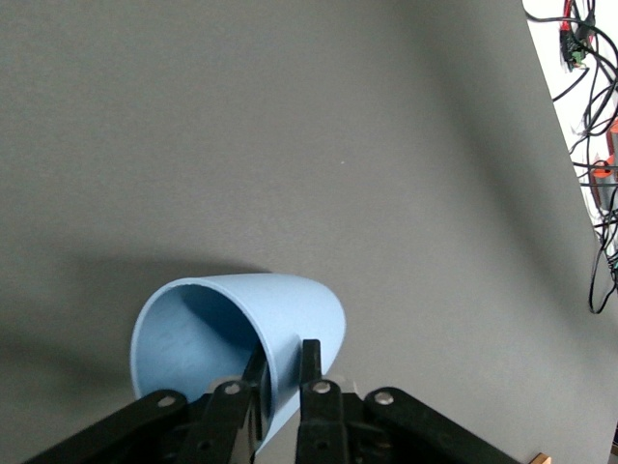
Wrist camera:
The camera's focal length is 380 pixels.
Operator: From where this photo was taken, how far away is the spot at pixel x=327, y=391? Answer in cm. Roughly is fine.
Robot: roughly 12 cm
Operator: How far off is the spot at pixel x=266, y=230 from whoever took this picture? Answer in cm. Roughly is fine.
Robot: roughly 24 cm
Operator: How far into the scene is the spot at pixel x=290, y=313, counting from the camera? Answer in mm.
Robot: roughly 163 mm
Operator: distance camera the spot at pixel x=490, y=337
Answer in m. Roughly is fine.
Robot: roughly 0.45 m
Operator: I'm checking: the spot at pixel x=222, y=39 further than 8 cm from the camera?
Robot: yes
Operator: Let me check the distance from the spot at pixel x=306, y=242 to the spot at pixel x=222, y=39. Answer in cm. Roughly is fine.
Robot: roughly 13 cm
